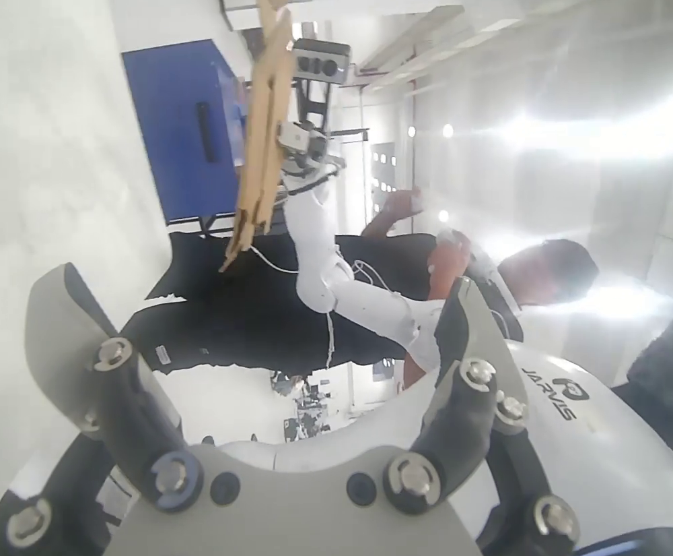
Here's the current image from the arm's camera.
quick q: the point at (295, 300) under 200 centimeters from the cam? yep
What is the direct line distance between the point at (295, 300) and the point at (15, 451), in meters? Best guess: 0.629 meters.
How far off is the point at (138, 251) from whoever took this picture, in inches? Roughly 20.8 inches.
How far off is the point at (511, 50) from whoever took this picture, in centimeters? Close to 506.0 centimeters.
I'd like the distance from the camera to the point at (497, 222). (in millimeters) Its depth is about 6012 millimeters.
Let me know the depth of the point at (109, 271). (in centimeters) The point at (109, 271) sits about 43.2 centimeters away.
